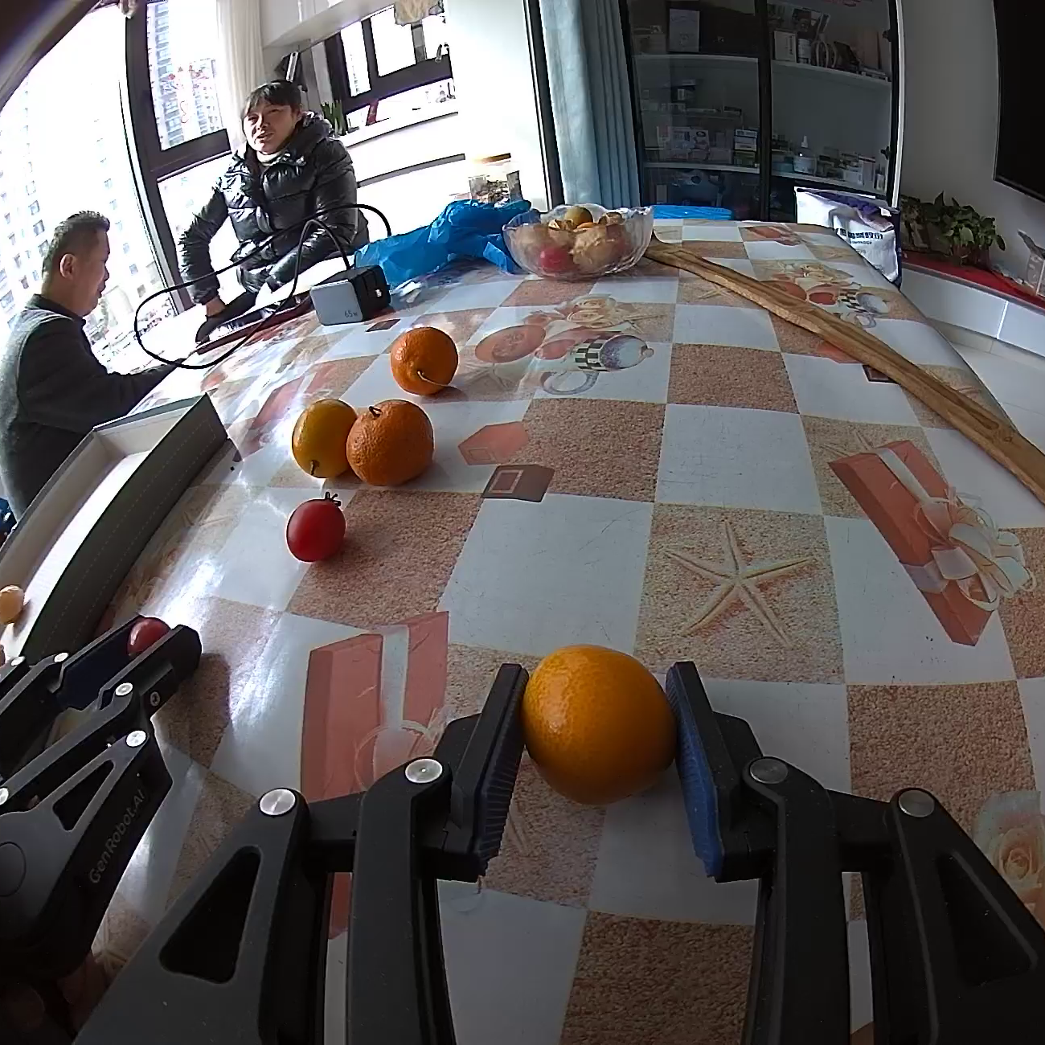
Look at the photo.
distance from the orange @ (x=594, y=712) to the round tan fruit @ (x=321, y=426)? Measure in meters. about 0.171 m
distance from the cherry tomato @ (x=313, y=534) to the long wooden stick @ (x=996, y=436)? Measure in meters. about 0.291 m
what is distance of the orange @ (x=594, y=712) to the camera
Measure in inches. about 3.7 in
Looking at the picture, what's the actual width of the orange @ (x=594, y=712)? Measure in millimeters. about 31 mm
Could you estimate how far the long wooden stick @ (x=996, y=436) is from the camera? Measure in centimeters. about 16.9 cm
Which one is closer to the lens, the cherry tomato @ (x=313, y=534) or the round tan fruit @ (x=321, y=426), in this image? the cherry tomato
